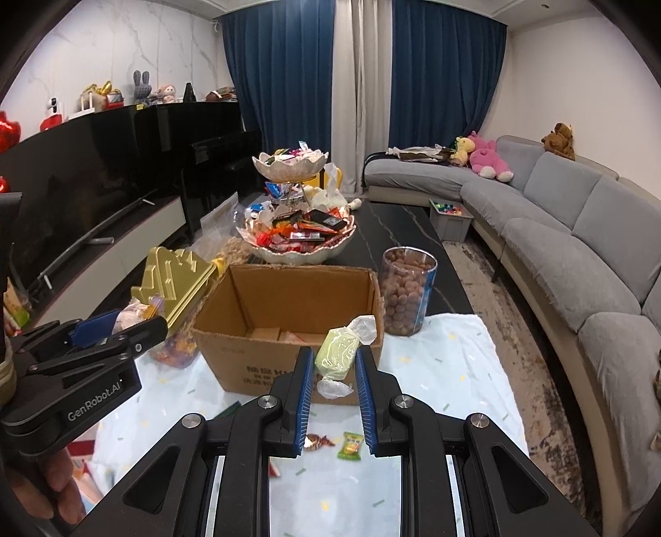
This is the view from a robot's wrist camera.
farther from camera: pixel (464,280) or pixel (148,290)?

pixel (464,280)

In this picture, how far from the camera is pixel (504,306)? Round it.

111 cm

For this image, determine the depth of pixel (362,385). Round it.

10 cm

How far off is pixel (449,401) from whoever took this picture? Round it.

35 cm

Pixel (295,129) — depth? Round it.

222 cm

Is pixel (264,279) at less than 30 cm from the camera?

no

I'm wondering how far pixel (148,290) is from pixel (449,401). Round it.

52 cm

